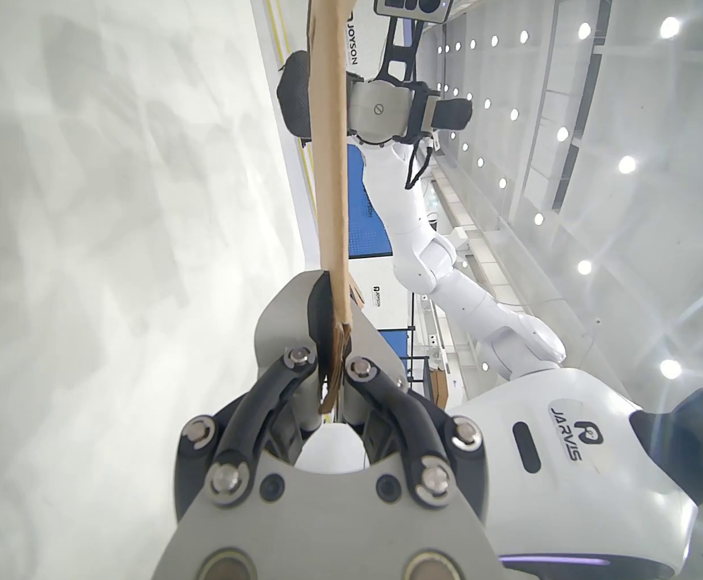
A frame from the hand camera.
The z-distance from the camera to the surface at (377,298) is 3.8 m.
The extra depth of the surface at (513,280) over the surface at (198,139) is 5.2 m.
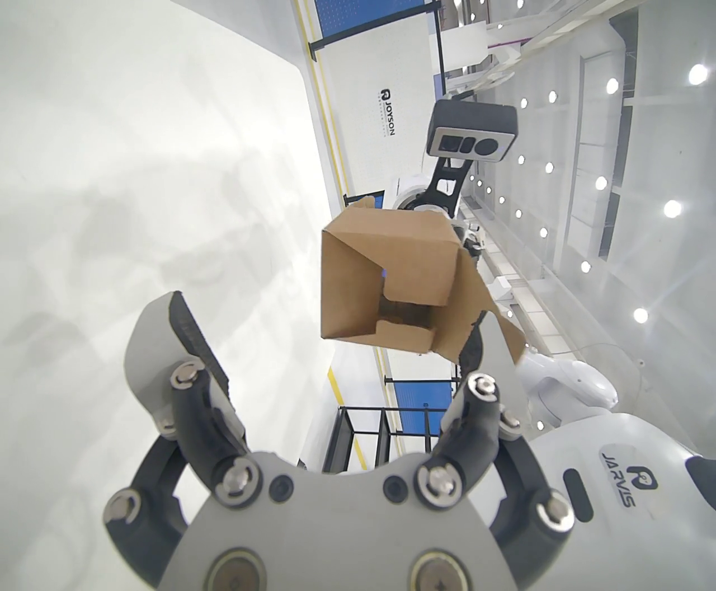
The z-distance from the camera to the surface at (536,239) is 5.3 m.
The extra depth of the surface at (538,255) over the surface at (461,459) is 5.3 m.
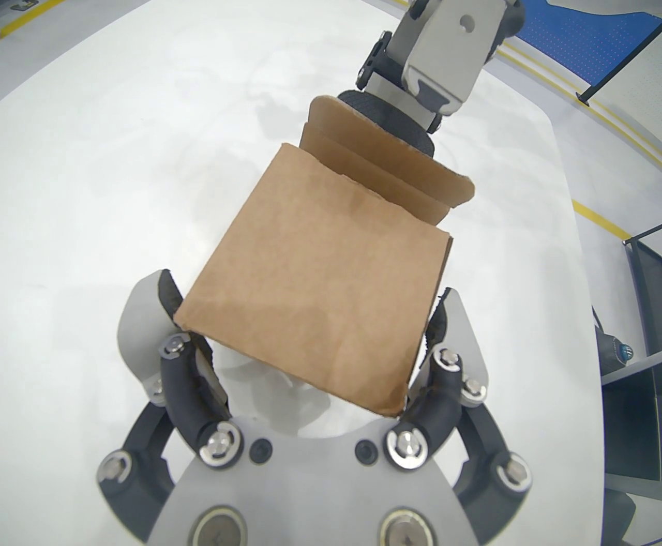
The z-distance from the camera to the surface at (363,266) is 0.1 m.
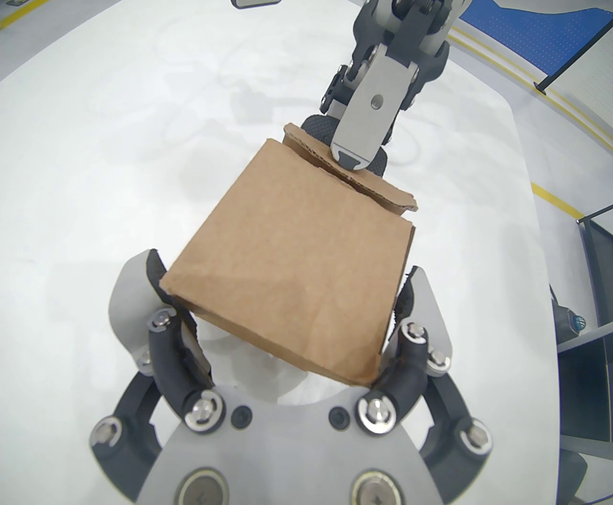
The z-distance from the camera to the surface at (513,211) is 0.3 m.
